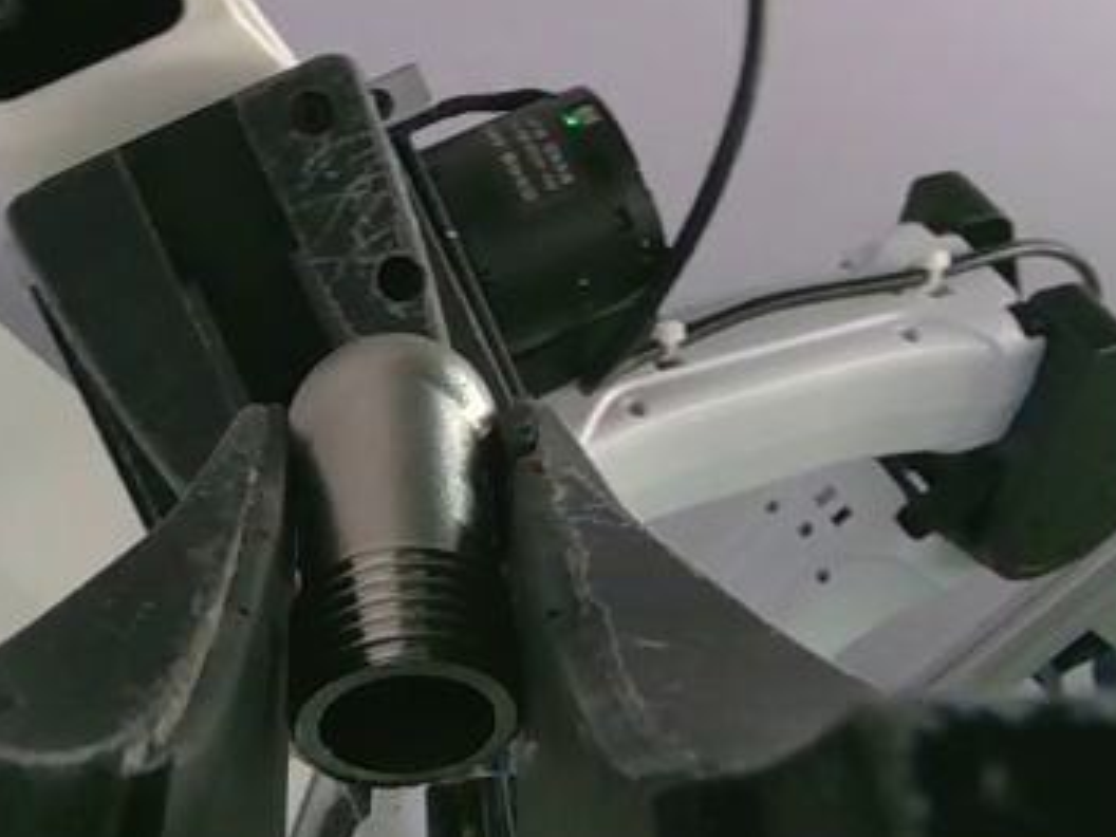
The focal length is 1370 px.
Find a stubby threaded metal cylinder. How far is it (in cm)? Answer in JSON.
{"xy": [401, 654], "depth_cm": 11.2}
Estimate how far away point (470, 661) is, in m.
0.113
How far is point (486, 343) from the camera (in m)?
0.252
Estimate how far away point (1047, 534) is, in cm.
45.4
